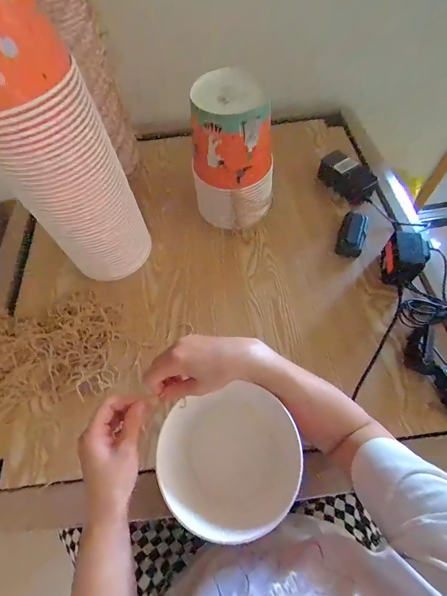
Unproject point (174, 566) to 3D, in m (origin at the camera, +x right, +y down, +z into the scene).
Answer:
(-0.083, 0.456, 0.500)

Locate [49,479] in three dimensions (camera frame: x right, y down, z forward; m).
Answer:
(-0.268, 0.280, 0.454)

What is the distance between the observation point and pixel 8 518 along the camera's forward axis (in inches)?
16.72

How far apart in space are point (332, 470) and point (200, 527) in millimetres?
177

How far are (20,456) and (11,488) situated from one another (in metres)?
0.042

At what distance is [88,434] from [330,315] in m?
0.436

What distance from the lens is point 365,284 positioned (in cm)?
58.8

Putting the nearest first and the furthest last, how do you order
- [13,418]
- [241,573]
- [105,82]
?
1. [241,573]
2. [13,418]
3. [105,82]

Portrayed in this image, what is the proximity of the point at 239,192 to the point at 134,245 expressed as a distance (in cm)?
23.7

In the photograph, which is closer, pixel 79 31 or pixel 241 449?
pixel 241 449

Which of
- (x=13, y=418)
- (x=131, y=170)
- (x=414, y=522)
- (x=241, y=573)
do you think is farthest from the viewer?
(x=131, y=170)

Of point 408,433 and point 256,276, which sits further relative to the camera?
point 256,276

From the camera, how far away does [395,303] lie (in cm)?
54.7

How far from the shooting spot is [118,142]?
2.303ft

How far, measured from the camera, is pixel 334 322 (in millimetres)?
548

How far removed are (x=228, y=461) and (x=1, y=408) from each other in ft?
1.263

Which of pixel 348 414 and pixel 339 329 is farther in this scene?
pixel 339 329

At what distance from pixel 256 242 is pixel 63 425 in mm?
493

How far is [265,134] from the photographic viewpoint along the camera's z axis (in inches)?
19.92

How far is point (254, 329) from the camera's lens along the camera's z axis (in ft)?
1.794

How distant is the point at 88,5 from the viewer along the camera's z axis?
51.6 cm

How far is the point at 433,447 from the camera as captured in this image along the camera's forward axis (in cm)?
51.5

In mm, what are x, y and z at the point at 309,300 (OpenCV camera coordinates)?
(166, 5, 569)
